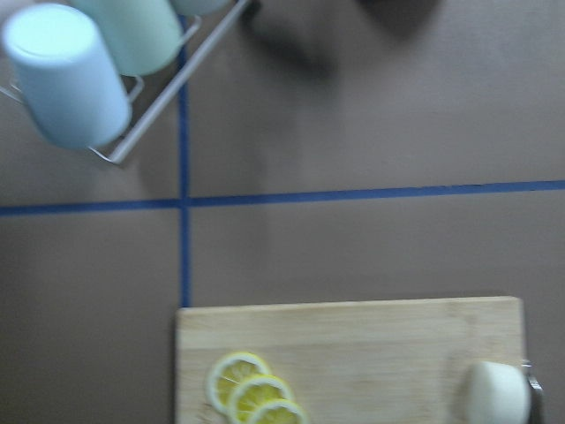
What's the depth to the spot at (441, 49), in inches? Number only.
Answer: 16.8
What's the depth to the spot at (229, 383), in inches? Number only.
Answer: 14.9
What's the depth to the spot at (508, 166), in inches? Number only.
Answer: 16.5
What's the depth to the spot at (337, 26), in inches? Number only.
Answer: 16.8
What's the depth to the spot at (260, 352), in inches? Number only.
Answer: 15.1
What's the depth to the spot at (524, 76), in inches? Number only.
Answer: 16.8
